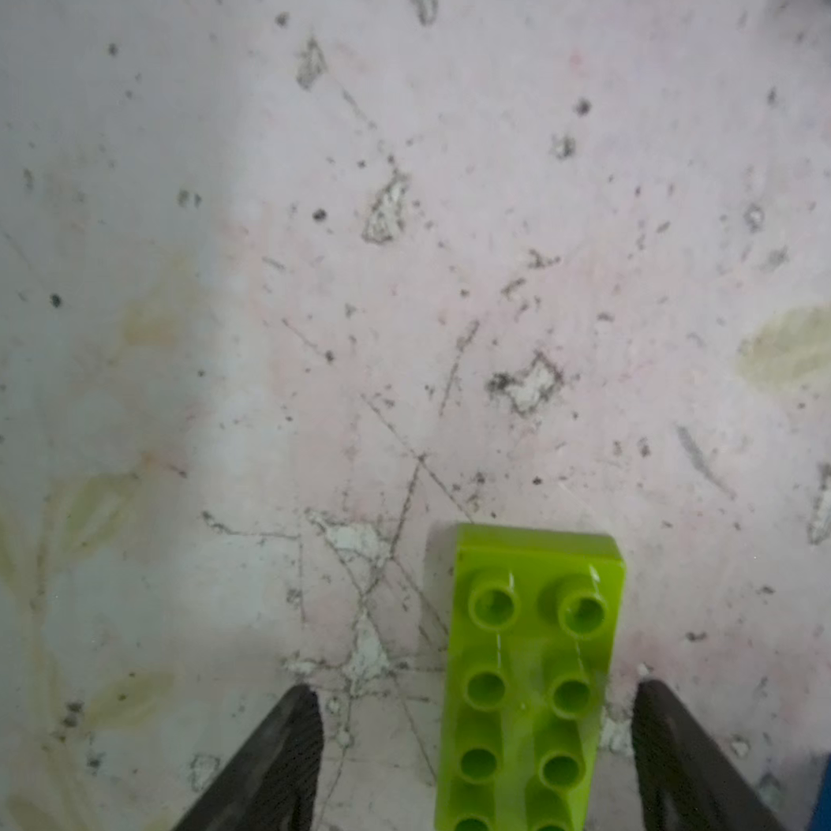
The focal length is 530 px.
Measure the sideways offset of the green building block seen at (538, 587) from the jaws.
right 1.1cm
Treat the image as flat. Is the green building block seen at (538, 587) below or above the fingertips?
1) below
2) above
2) above
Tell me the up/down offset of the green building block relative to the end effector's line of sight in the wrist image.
up 1.7cm
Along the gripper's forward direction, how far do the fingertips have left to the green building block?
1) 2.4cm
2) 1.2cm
2) 1.2cm
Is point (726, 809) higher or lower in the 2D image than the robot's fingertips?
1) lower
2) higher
1) lower
